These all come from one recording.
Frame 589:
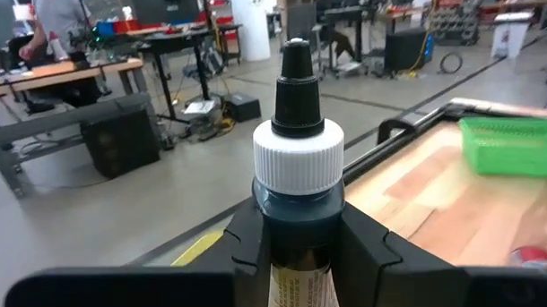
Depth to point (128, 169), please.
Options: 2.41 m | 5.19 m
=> 2.41 m
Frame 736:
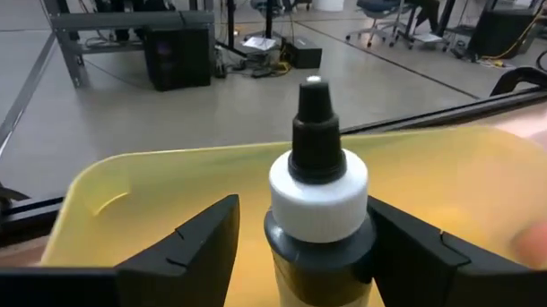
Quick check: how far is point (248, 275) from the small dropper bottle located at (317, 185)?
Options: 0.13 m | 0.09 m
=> 0.13 m
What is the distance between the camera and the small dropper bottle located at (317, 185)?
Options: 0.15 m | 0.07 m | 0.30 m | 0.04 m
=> 0.07 m
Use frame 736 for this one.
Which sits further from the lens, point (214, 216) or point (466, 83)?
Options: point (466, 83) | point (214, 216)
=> point (466, 83)
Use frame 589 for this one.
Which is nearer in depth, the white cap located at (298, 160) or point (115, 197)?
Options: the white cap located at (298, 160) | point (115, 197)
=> the white cap located at (298, 160)
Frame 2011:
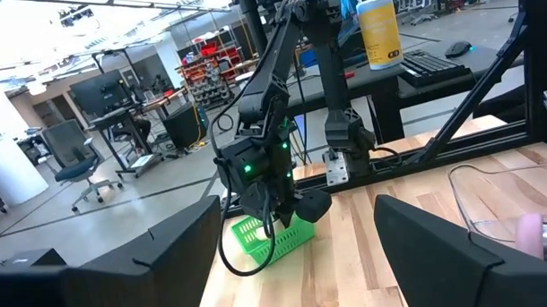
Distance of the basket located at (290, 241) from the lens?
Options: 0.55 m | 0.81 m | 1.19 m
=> 0.55 m
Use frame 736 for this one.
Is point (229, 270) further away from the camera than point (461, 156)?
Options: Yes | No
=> No
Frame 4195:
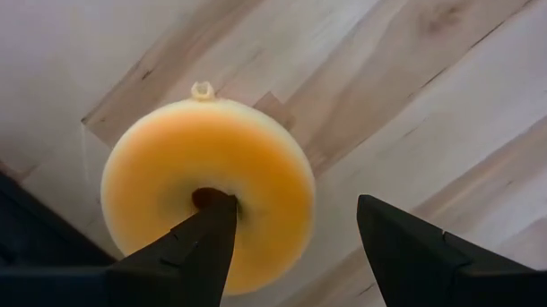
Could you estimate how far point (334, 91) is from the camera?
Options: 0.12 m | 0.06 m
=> 0.12 m
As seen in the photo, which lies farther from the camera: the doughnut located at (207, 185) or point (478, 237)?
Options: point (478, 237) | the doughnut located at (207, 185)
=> point (478, 237)
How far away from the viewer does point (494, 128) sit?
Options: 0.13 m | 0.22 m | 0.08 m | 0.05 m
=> 0.13 m
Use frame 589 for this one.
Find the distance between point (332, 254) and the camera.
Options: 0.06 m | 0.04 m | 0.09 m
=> 0.09 m
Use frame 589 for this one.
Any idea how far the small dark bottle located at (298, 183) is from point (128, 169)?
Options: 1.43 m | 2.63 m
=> 2.63 m
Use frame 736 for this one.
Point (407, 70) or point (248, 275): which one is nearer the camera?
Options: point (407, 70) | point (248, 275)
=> point (248, 275)
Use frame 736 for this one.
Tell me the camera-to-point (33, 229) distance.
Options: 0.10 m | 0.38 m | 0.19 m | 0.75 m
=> 0.19 m
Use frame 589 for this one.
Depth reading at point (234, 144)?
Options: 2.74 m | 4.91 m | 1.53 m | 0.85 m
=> 2.74 m
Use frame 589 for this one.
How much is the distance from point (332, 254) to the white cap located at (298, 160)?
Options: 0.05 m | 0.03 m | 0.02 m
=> 0.03 m
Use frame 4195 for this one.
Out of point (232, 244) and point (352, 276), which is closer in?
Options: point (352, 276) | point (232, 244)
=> point (232, 244)
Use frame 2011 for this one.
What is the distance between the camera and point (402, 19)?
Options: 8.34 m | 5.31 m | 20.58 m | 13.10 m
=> 5.31 m
